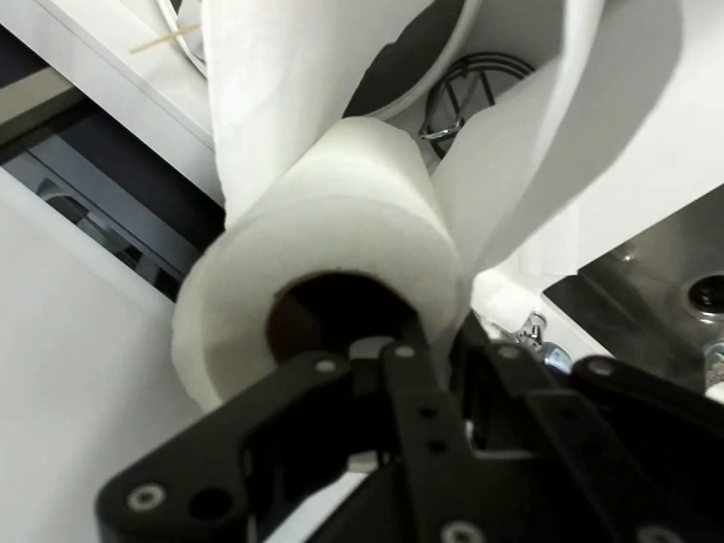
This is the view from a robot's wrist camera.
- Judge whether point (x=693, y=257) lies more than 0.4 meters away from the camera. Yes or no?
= yes
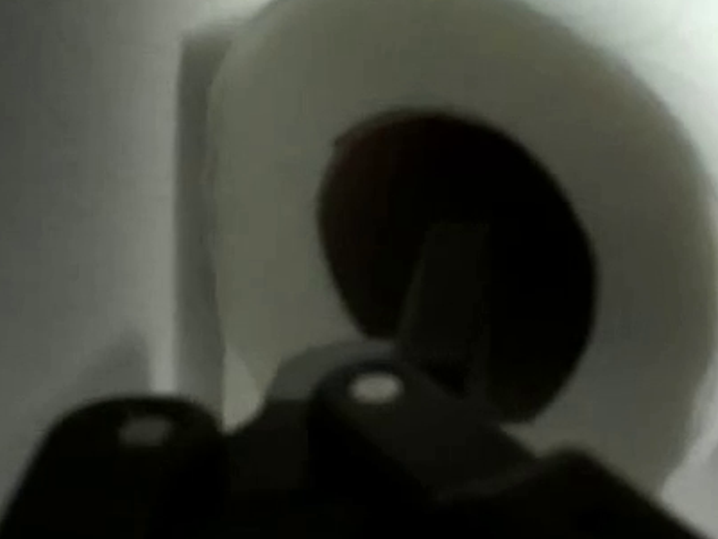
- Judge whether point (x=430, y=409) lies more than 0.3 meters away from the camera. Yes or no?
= no
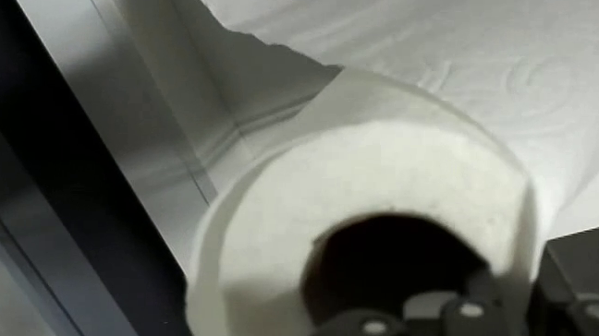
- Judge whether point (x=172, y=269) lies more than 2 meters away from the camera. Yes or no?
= no
